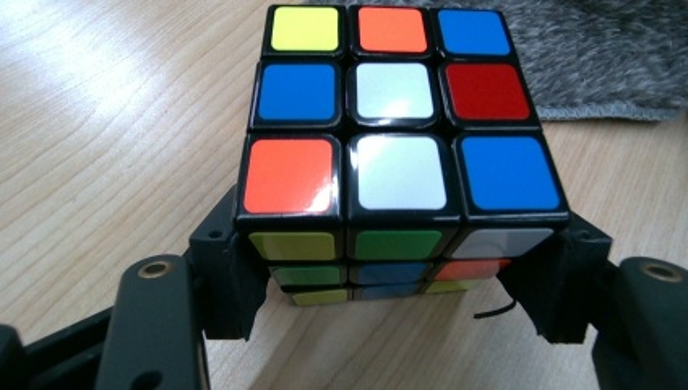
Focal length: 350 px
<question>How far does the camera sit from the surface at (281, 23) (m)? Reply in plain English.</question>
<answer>In camera coordinates, the surface at (281, 23) has a depth of 0.08 m.</answer>
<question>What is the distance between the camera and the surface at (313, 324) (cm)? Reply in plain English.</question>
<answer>The distance from the camera to the surface at (313, 324) is 10 cm.</answer>
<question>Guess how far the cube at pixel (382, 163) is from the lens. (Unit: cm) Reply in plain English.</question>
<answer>The depth of the cube at pixel (382, 163) is 6 cm.</answer>
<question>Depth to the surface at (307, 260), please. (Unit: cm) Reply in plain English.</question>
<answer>From the lens, the surface at (307, 260) is about 7 cm away.</answer>
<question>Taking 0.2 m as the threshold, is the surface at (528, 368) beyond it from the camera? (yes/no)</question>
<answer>No.</answer>
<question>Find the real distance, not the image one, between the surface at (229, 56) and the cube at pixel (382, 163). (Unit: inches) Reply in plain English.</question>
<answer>A string stretched from the surface at (229, 56) to the cube at pixel (382, 163) would measure 5 in.</answer>
